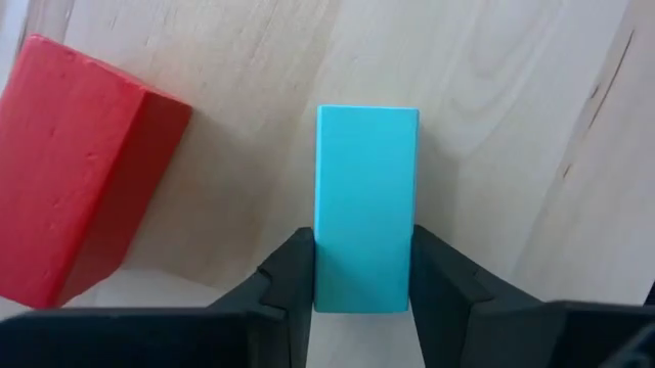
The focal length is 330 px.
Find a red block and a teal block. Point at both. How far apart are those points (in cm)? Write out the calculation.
Red block: pixel (92, 127), depth ≈ 7.7 cm
Teal block: pixel (366, 136), depth ≈ 9.1 cm
Difference in the image plane ≈ 6.6 cm
Depth difference = 9.1 − 7.7 = 1.4 cm
Straight-line distance = √(difference in the image plane² + depth difference²) = √(6.6² + 1.4²) = 6.7 cm
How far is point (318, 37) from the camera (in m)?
0.105
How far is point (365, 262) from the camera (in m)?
0.092
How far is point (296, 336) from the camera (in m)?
0.072
